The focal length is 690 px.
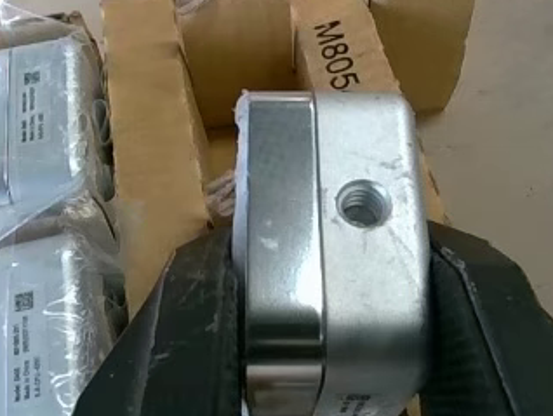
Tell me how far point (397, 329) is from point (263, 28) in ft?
0.307

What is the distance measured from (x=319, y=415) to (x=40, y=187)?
0.204 feet

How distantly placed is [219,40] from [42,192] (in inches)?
2.23

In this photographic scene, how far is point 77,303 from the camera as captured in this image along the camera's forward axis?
10.5cm

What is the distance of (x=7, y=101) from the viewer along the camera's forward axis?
0.421 feet

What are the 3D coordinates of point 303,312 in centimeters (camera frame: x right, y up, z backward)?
(0.3, -1.2, -7.7)

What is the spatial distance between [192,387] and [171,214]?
0.221ft

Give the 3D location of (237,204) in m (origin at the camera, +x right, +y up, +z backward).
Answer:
(-0.005, 0.000, -0.086)

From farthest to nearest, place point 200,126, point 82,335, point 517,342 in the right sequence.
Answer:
point 200,126
point 82,335
point 517,342

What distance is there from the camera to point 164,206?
12.8cm

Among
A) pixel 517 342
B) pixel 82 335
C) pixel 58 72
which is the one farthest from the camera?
pixel 58 72

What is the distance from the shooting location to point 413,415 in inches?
3.86

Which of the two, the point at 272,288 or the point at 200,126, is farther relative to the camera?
the point at 200,126

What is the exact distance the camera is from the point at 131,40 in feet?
0.494

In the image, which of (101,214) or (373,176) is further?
(101,214)

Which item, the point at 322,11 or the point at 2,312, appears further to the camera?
the point at 322,11

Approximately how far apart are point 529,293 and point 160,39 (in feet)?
0.340

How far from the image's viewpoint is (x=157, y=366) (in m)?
0.065

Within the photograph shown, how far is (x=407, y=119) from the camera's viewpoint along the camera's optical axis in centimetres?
9.3

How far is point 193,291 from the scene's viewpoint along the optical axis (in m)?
0.075

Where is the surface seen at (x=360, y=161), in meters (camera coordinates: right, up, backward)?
(0.011, 0.006, -0.087)

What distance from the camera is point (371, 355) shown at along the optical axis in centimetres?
7.8

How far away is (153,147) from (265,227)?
0.060 m
